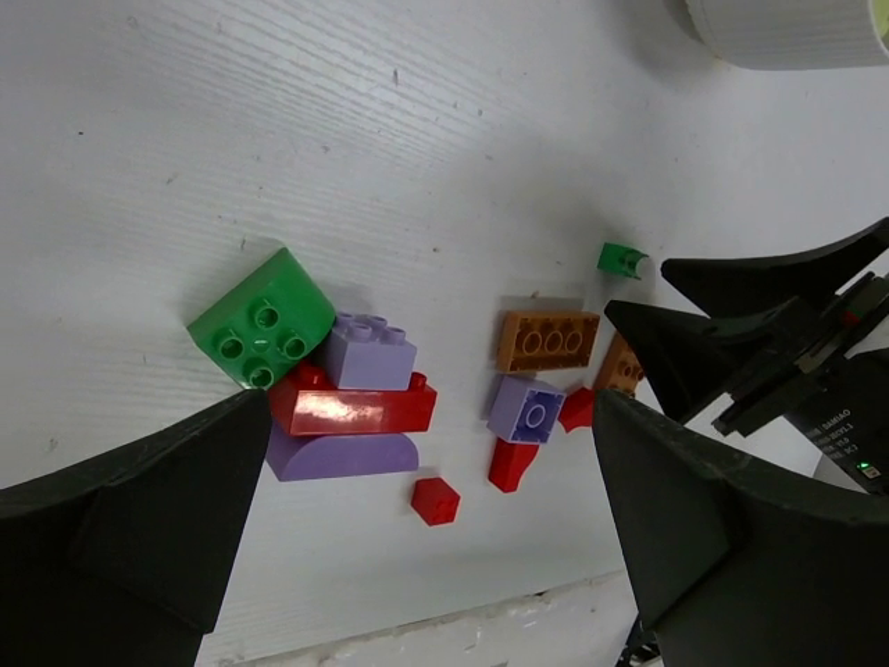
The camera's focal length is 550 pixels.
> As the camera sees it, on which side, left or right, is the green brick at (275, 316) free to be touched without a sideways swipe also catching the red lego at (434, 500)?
left
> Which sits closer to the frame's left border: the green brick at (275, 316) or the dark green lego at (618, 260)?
the green brick
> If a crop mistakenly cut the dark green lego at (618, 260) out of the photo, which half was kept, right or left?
left
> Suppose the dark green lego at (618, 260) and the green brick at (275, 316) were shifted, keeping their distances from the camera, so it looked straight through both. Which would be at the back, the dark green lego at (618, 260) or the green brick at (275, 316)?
the dark green lego
